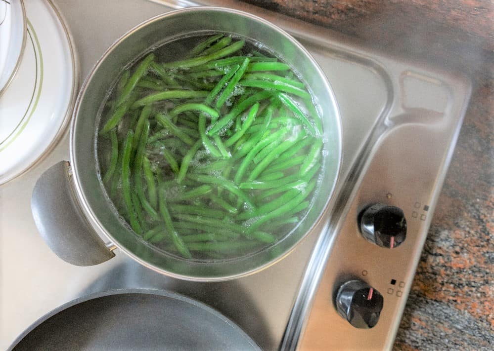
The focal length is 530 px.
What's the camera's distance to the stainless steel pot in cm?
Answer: 42.2
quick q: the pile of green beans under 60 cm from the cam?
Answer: Yes
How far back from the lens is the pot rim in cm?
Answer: 42.0
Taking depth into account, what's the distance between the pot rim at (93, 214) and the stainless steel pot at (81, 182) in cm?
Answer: 2.7
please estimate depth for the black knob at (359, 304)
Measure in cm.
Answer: 44.2
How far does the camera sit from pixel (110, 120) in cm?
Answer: 46.1
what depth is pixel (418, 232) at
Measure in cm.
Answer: 48.3
